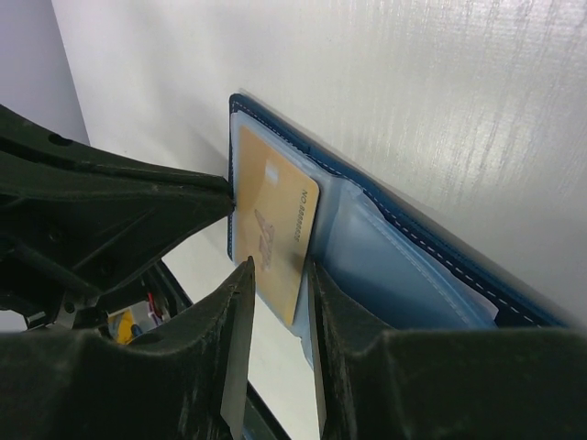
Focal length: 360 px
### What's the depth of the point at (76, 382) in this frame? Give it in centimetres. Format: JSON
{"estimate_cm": 3.4}

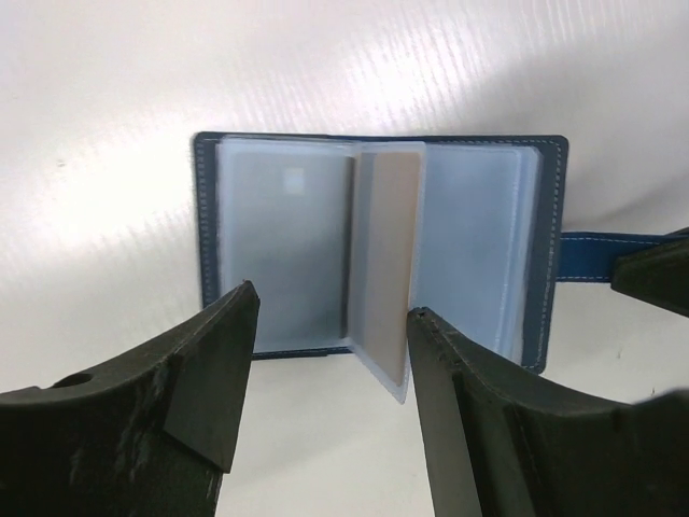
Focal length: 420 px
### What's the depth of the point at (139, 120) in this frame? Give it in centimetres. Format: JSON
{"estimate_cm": 17.6}

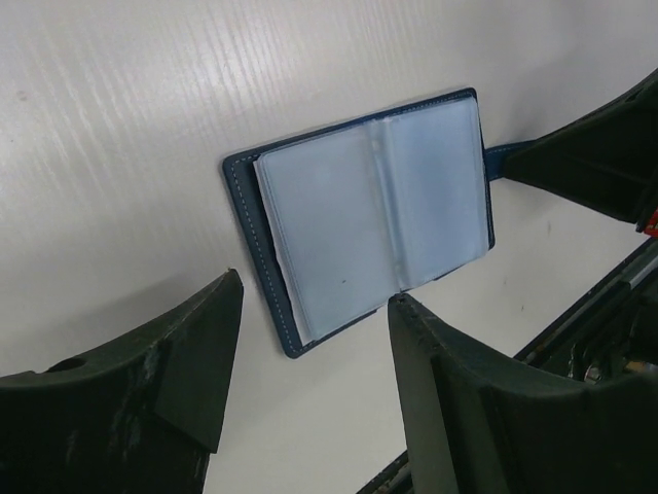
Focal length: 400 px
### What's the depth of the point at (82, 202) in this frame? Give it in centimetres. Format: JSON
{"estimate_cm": 14.9}

